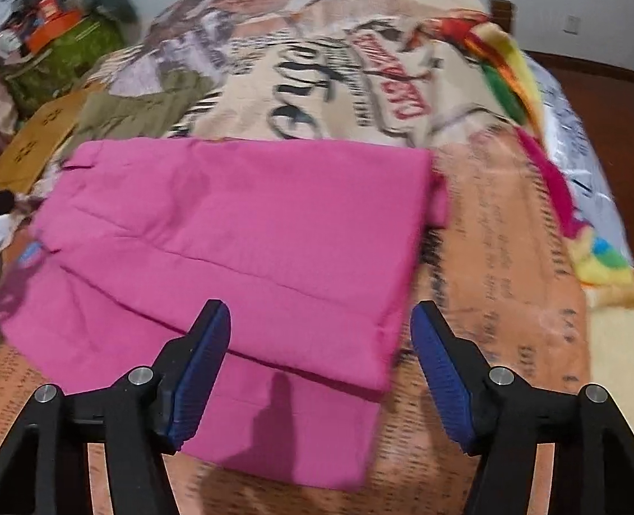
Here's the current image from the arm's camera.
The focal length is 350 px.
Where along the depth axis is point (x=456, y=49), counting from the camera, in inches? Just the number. 13.0
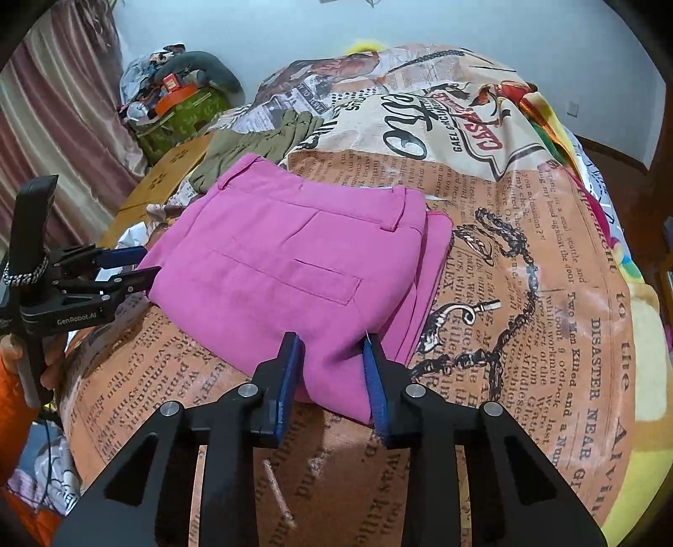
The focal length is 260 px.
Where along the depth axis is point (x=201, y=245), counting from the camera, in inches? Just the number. 7.0
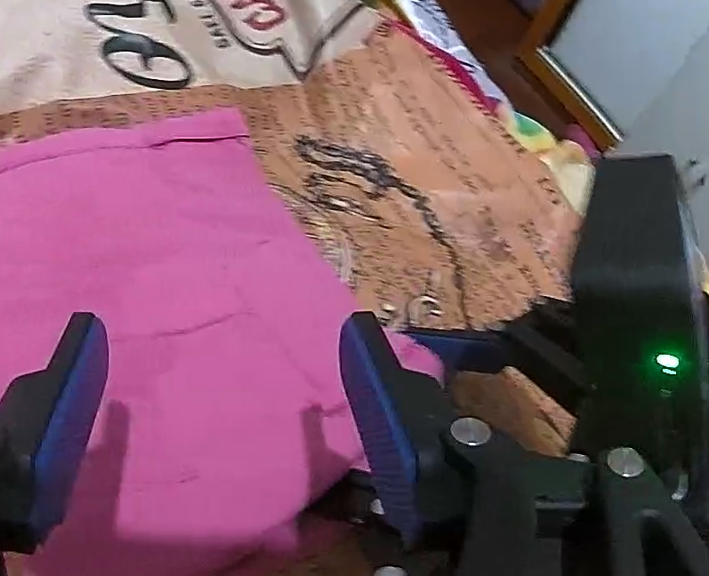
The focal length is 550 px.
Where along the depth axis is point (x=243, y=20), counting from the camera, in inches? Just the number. 15.4
